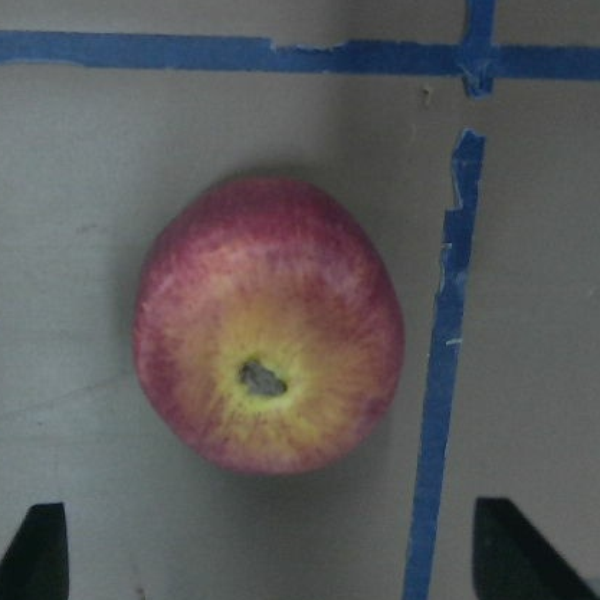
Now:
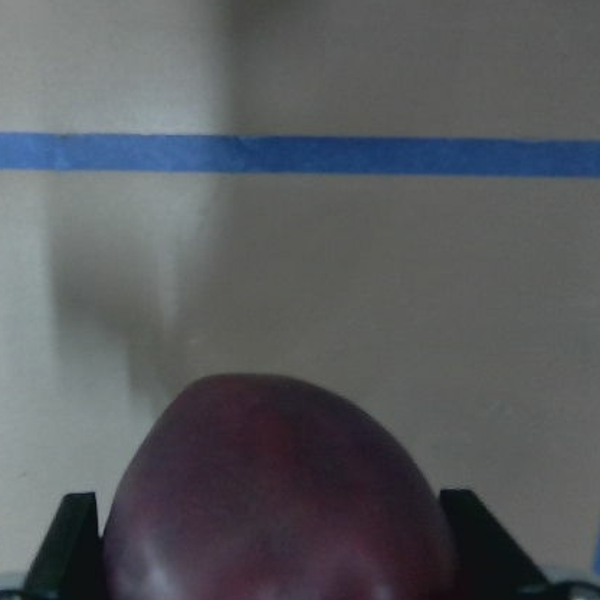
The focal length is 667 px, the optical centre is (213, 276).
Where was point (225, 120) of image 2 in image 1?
out of view
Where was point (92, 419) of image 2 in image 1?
out of view
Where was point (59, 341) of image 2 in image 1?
out of view
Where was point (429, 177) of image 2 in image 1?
out of view
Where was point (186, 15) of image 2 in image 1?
out of view
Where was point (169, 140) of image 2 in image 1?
out of view
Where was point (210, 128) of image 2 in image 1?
out of view
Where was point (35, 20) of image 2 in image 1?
out of view
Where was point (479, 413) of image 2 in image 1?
out of view
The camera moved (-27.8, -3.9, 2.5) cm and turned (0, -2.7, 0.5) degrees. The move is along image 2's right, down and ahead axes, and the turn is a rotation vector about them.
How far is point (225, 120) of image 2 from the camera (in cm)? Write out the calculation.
Same point in image 1: out of view, so can't triangulate
Depth ≈ 17.8 cm
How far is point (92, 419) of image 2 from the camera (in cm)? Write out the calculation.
Same point in image 1: out of view, so can't triangulate
Depth ≈ 20.1 cm
